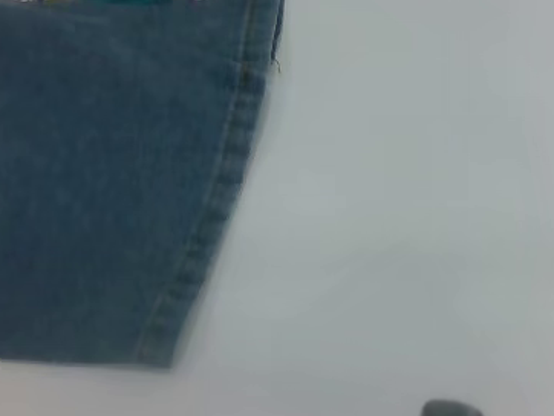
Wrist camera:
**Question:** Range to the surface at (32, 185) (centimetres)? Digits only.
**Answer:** 49.4

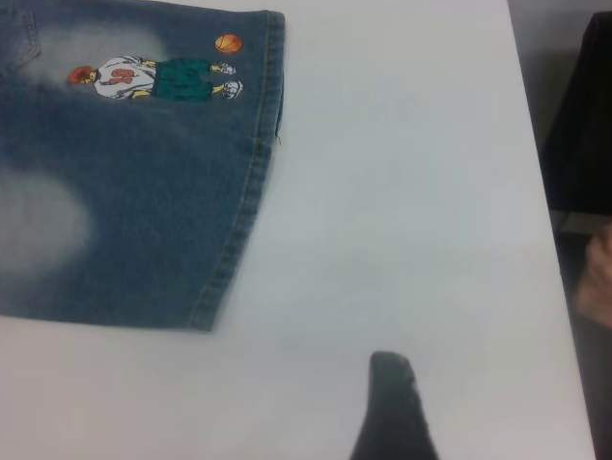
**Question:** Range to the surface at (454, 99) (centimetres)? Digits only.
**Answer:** 58.2

